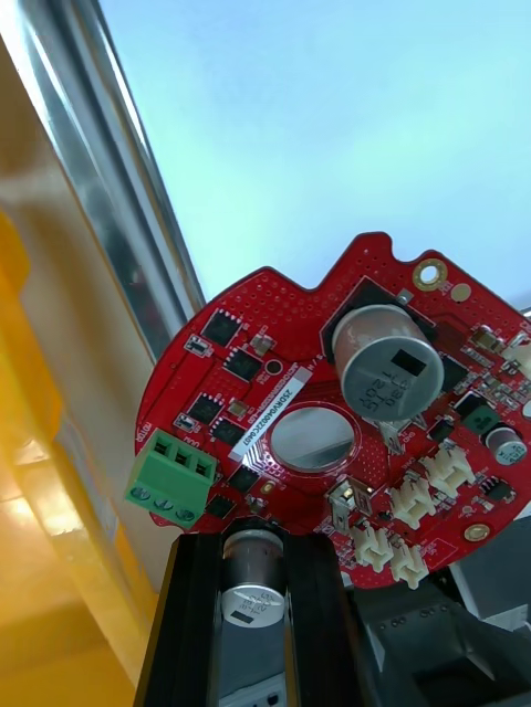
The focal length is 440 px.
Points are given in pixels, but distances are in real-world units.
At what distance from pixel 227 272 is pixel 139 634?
0.536 feet

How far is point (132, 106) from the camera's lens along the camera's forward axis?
16.2 centimetres

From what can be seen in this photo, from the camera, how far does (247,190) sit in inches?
7.21

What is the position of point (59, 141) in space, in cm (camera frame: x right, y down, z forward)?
(-6.3, -6.4, 13.8)

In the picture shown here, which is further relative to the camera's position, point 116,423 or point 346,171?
point 116,423

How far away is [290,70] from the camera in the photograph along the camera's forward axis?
6.60 inches

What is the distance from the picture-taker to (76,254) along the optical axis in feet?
0.60

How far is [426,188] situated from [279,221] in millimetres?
70

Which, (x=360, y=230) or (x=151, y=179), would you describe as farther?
(x=360, y=230)

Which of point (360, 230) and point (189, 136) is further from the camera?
point (360, 230)

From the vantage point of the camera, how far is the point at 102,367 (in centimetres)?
20.4

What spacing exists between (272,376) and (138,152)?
0.12 meters

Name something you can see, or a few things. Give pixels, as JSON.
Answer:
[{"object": "board", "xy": [333, 409]}]

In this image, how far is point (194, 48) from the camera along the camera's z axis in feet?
0.52

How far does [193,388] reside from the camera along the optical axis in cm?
10.1

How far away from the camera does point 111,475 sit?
0.751ft

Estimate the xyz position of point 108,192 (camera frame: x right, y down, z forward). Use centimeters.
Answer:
(-5.0, -5.2, 14.9)

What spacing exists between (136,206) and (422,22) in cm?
13.4
